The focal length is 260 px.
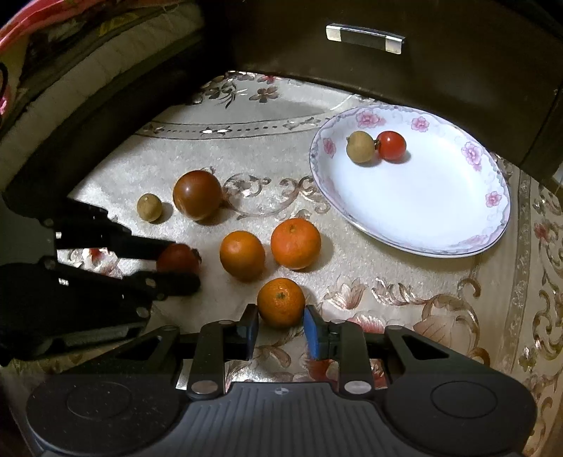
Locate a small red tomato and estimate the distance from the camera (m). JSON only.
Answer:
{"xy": [391, 145], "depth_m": 0.208}

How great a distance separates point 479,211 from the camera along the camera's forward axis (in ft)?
0.579

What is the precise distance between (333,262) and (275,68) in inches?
12.46

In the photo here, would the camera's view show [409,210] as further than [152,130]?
No

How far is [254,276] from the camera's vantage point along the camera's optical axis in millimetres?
183

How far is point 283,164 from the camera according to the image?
0.244 metres

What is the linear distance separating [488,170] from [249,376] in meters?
0.266

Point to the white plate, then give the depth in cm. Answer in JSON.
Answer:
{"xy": [422, 225], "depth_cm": 18.5}

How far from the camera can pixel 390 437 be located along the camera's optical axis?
3.8cm

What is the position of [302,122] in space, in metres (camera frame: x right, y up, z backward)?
(0.022, 0.144, -0.276)

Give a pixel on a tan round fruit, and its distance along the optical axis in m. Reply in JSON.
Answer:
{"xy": [360, 146], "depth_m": 0.207}

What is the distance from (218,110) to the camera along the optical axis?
0.310 meters

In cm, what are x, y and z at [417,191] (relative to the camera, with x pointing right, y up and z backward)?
(11.7, 4.9, -20.3)

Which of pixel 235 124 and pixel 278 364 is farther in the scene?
pixel 235 124

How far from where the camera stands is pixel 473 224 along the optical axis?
0.172 m

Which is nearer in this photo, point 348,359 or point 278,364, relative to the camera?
point 348,359

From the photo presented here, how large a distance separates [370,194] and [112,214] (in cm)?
25.6

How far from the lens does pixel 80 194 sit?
0.258 metres

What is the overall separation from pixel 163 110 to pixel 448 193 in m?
0.399

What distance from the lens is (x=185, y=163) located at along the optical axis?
0.261 meters
